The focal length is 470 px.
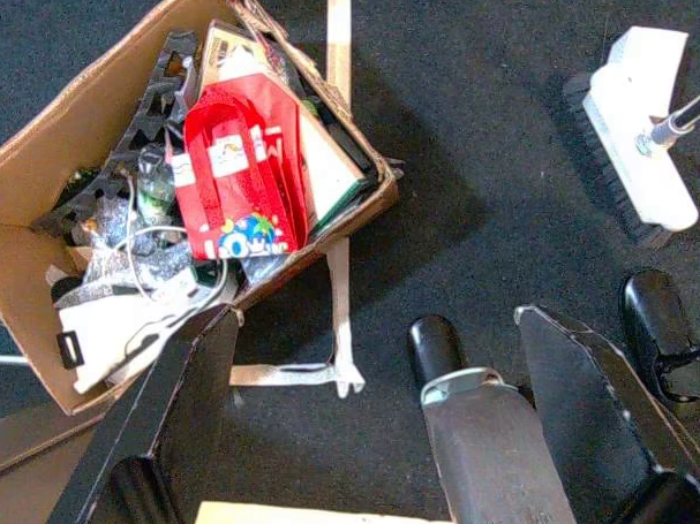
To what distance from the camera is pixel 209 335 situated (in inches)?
3.56

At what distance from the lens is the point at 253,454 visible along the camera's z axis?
69.2 cm

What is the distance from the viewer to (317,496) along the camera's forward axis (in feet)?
2.220

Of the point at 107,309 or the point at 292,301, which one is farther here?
the point at 292,301

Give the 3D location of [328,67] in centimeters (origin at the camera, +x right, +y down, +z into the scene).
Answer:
(-3.2, -27.9, 66.7)

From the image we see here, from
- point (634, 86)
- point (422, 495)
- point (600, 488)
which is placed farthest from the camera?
point (422, 495)

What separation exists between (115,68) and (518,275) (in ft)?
1.829

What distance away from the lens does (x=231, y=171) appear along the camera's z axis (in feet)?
1.785

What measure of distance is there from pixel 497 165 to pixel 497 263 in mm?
133

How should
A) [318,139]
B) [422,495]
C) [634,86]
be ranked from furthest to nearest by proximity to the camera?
[422,495] > [634,86] > [318,139]

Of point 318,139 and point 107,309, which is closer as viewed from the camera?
point 318,139

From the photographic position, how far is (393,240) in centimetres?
65.3

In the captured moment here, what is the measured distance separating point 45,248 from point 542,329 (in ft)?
2.392

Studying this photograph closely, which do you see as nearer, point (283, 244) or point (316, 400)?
point (283, 244)

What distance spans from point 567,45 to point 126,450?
2.351 ft

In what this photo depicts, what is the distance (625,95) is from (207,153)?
513mm

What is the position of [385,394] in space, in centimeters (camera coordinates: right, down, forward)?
(5.0, 18.5, 65.8)

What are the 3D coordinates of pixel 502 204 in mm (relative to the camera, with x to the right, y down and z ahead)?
(205, -78, 632)

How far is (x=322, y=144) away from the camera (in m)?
0.497

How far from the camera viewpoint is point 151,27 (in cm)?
51.8

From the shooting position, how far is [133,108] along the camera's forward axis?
0.597m

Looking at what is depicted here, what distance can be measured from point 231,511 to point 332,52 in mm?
694

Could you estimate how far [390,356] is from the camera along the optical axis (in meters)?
0.656
